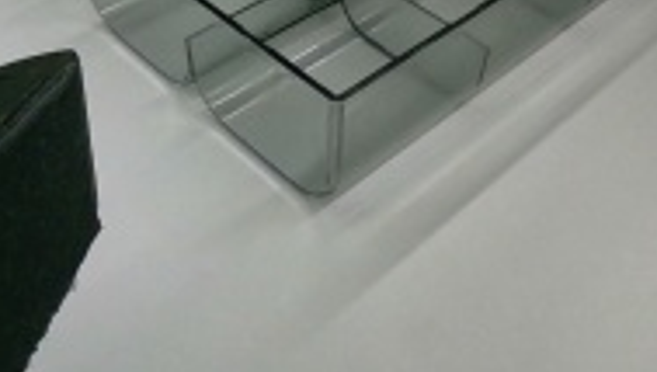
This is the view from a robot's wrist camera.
the depth at the spot at pixel (585, 119)?
Answer: 234 millimeters
how far the spot at pixel (217, 1) from the spot at pixel (92, 206)
Answer: 182 millimeters
Which is the far one, the spot at pixel (217, 1) or the spot at pixel (620, 151)?
Answer: The spot at pixel (217, 1)
What depth does the camera see the spot at pixel (57, 60) at?
Answer: 93 millimeters
